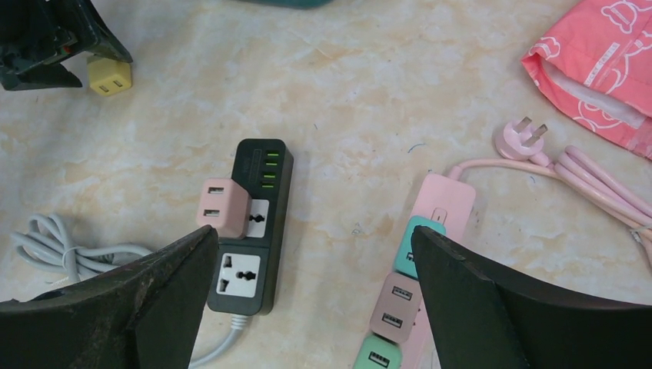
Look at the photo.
If a box is put right beside the pink plug located at (519, 140) on its right-hand side in the picture, is it horizontally closer to the yellow plug located at (109, 72) than the pink plug located at (519, 140) is?
No
If objects are stored in an array ordered by image column, with index 0 at the left, which gets the last index: the yellow plug located at (109, 72) or the pink plug located at (519, 140)?
The pink plug
Suppose the gripper picks items starting from the bottom of the frame and working up. Which of the yellow plug located at (109, 72) or the pink plug located at (519, 140) does it pick second?
The yellow plug
